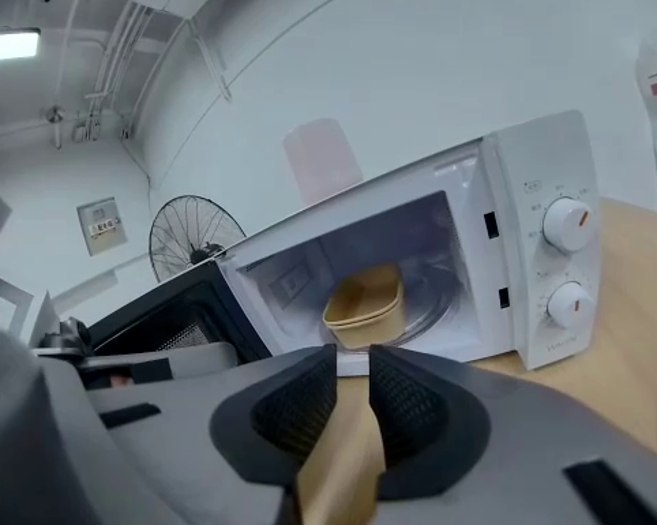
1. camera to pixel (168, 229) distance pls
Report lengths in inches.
roughly 45.7 inches
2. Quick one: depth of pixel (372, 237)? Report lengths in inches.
roughly 19.0 inches
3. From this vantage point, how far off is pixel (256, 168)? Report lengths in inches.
roughly 51.2 inches
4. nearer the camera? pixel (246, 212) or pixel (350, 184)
pixel (350, 184)
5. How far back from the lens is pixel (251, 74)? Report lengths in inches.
roughly 42.6 inches
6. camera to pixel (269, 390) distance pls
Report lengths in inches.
roughly 2.6 inches
